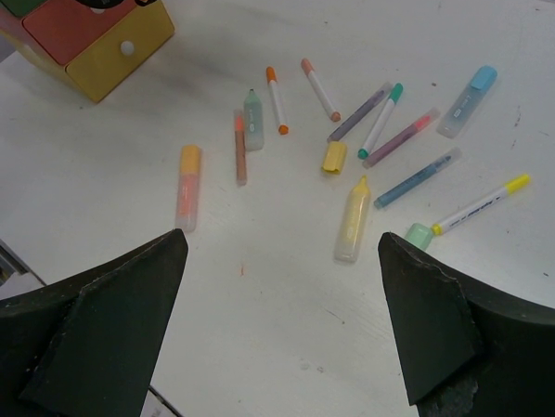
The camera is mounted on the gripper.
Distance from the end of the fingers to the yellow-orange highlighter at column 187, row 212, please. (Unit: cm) 31.4 centimetres.
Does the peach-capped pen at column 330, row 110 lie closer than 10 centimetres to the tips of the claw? No.
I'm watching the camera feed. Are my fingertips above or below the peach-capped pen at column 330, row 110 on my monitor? Below.
